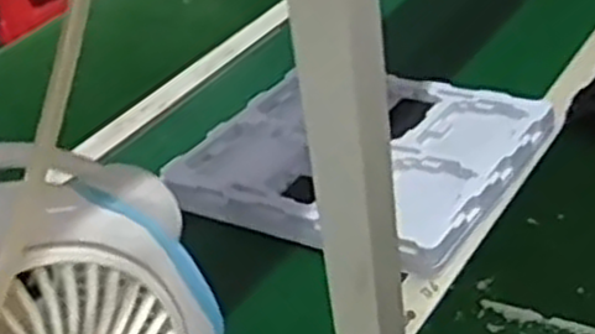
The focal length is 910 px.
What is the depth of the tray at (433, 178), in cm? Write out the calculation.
Edges: (162, 178), (555, 113)
Actual size ≈ 40.6 cm
Size in pixels = √((555 − 162)² + (178 − 113)²) = 398 px
Distance from the camera = focal length × actual size / size in pixels = 910 × 40.6 / 398 = 92.8 cm
